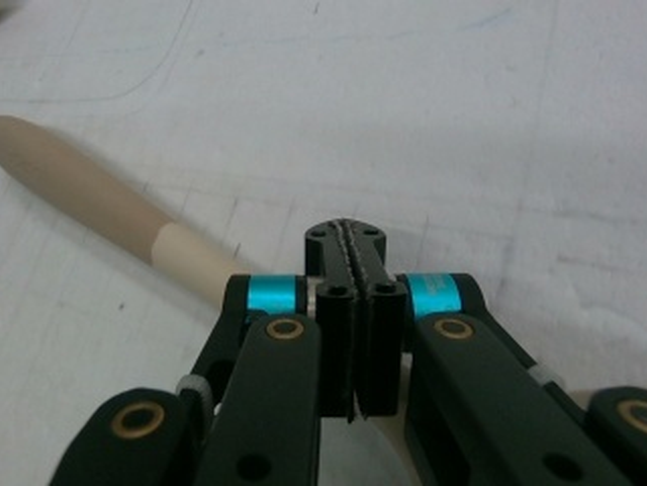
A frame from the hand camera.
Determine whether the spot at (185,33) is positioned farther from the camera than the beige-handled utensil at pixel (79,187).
yep
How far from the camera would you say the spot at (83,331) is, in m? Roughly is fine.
0.14 metres
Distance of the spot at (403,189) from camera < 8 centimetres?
nope
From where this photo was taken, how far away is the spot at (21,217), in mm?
170 millimetres
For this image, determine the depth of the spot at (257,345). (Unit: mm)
64 millimetres
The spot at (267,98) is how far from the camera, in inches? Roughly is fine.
6 inches
